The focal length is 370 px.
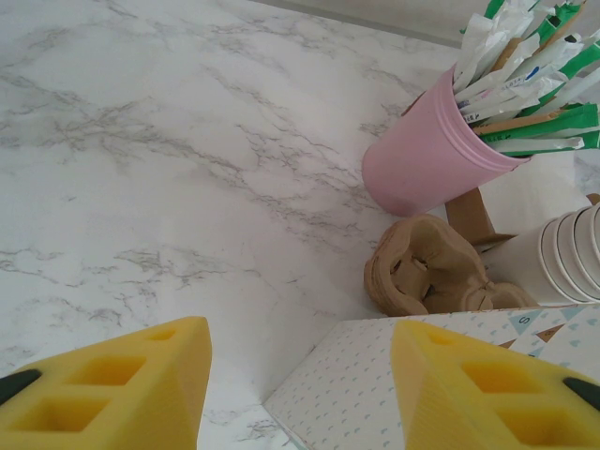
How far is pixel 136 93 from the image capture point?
376mm

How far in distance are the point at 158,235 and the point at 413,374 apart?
307 mm

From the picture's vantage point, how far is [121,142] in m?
0.356

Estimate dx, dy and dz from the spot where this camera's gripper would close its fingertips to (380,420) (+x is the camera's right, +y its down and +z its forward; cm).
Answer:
(4.1, 7.1, 9.1)

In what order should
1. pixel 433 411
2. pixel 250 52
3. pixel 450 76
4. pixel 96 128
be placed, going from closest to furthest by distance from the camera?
pixel 433 411
pixel 450 76
pixel 96 128
pixel 250 52

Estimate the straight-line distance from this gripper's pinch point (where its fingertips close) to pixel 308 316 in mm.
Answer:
278

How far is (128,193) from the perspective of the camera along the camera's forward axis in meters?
0.345

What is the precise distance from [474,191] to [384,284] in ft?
0.618

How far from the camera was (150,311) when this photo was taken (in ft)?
1.054

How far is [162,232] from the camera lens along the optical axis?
1.129 feet

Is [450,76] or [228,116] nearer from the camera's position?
[450,76]

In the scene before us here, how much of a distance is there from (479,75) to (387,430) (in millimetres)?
259

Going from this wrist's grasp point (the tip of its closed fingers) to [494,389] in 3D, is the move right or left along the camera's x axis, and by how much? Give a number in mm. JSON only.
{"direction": "right", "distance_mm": 37}

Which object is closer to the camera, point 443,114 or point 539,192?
point 443,114

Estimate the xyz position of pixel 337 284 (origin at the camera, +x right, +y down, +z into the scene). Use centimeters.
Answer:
(4.1, 6.3, 38.7)

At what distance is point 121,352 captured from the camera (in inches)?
2.81

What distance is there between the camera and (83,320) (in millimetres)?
303

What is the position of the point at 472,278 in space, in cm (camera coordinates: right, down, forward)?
(17.5, 5.4, 36.3)

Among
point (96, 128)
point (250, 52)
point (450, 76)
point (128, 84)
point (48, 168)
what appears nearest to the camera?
point (450, 76)

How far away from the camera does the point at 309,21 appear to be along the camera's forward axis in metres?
0.484

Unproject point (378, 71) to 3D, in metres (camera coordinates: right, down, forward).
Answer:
(0.110, -0.209, 0.498)

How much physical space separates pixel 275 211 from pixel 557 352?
28.6 cm

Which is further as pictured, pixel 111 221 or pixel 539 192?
pixel 539 192

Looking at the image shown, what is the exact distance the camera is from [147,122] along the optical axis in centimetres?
37.1

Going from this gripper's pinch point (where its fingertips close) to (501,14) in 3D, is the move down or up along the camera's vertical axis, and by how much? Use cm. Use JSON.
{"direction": "up", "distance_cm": 17.2}

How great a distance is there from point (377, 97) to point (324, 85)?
0.075 meters

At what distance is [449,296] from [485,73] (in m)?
0.203
